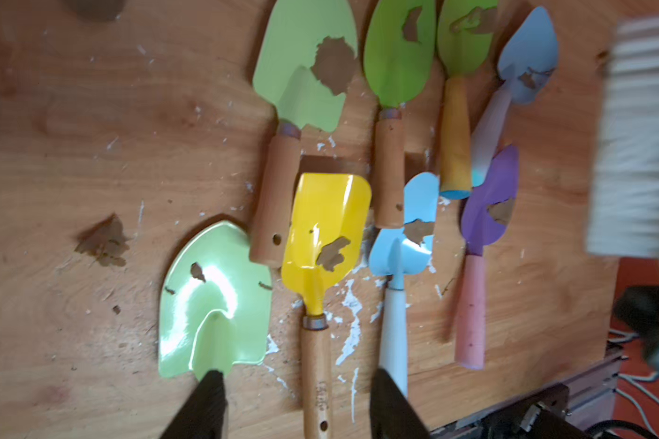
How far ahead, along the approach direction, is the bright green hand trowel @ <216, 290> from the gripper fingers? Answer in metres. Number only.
0.105
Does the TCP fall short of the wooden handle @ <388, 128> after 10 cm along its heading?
yes
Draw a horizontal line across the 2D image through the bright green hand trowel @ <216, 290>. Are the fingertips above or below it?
below
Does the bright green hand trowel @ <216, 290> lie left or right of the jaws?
left
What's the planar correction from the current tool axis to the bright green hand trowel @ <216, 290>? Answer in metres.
left 0.051, then down 0.055
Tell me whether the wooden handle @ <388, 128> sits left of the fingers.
no
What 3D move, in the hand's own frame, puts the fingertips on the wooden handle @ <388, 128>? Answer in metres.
right 0.075, then up 0.029, then forward 0.184
